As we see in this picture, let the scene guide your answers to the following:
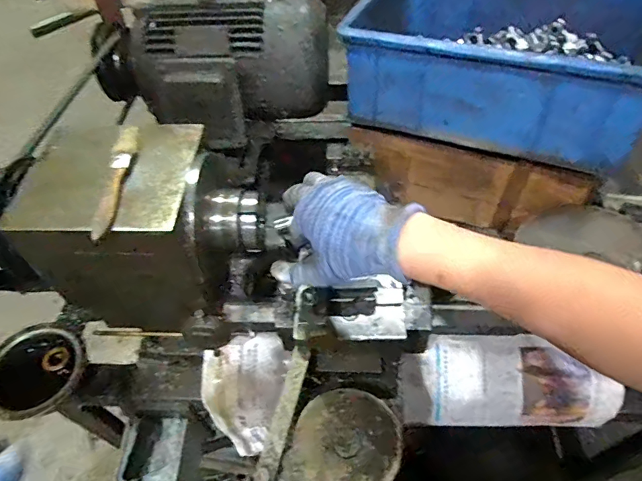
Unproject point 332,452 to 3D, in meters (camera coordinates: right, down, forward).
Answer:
(0.010, 0.195, 0.413)

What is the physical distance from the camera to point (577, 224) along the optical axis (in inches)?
23.81

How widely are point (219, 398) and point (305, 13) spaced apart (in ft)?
1.911

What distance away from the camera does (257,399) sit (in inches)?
24.65

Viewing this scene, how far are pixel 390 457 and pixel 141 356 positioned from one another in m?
0.428

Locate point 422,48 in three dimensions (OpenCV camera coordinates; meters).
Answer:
(0.125, -0.237, 0.566)

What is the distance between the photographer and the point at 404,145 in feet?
2.279

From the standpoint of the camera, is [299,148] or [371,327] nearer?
[371,327]

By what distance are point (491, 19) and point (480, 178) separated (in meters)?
0.296

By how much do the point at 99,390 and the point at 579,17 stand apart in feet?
3.022

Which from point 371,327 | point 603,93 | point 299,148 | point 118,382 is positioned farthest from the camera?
point 299,148

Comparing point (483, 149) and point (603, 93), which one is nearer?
point (603, 93)

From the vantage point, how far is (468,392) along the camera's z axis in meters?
0.586

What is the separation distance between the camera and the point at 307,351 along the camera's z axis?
463mm

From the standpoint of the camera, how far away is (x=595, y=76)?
50.7 centimetres

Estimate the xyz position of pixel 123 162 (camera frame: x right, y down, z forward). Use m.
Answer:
(-0.202, -0.080, 0.466)

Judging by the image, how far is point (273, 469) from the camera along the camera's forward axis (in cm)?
40.2

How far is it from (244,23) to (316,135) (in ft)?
1.058

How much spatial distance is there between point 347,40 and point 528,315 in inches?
17.34

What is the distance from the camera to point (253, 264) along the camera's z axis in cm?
63.0

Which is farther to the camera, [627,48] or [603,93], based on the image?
[627,48]

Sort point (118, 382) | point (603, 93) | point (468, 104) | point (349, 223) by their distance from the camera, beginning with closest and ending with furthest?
1. point (349, 223)
2. point (603, 93)
3. point (468, 104)
4. point (118, 382)

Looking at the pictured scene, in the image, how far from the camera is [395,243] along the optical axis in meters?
0.335
